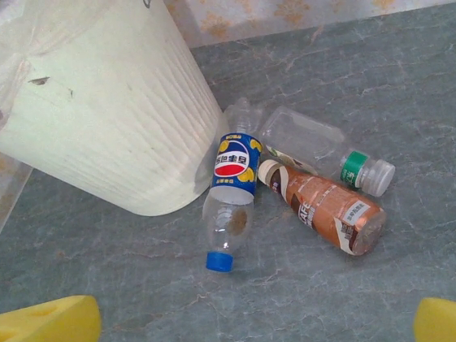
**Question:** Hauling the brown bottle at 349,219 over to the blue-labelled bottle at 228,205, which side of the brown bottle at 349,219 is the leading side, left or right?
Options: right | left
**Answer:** left

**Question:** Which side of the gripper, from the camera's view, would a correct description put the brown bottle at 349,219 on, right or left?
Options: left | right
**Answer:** right

